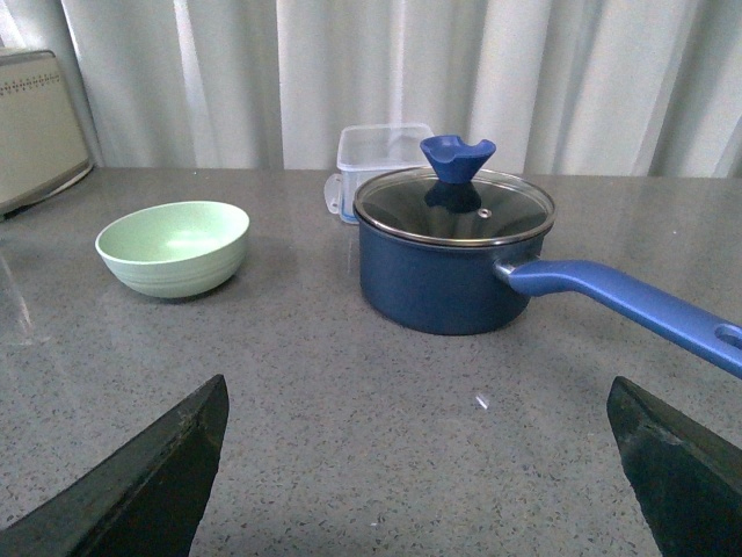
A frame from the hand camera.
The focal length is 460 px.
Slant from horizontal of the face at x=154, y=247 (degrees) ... 59
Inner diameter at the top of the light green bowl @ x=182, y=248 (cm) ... 13
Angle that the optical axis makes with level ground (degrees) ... 31
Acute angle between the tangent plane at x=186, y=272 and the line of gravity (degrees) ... 13
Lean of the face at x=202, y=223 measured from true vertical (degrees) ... 20
